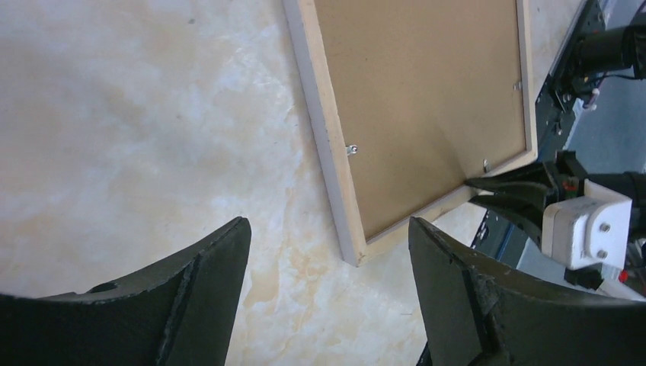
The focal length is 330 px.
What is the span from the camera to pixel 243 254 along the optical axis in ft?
0.455

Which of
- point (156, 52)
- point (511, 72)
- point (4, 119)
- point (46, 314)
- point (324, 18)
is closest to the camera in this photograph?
point (46, 314)

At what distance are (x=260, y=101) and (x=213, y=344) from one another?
0.605 ft

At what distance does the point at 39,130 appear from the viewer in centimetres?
17.9

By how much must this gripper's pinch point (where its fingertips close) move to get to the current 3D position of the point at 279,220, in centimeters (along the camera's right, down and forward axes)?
(-4.0, 1.1, 11.9)

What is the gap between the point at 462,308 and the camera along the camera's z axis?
0.088m

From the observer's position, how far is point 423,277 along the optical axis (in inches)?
4.91

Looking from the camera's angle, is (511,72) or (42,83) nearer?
(42,83)

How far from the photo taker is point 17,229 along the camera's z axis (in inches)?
7.04

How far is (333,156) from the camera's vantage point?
10.53 inches

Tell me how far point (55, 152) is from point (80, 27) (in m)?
0.073

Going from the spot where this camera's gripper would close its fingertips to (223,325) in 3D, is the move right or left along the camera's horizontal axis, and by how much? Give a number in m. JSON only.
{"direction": "left", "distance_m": 0.036}

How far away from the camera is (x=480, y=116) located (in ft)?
1.278

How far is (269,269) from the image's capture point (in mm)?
268

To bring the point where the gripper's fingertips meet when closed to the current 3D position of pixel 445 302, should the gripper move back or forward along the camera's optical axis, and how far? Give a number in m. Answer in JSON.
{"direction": "back", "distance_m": 0.048}

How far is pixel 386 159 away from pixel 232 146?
14.4cm

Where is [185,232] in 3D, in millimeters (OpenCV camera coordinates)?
(-100, 34, 228)

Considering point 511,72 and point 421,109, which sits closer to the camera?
point 421,109

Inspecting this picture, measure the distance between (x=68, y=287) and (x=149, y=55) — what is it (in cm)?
15.0

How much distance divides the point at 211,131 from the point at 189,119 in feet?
0.054

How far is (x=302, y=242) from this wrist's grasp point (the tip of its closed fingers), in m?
0.140

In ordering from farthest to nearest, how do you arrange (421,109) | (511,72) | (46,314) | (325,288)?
(511,72)
(421,109)
(325,288)
(46,314)

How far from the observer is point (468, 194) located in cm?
37.8

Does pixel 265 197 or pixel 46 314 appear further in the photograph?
pixel 265 197

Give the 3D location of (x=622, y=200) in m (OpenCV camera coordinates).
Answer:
(0.197, 0.012, 0.218)

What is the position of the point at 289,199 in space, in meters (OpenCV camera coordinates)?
(-0.032, 0.013, 0.271)

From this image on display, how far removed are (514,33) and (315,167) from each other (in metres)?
0.323
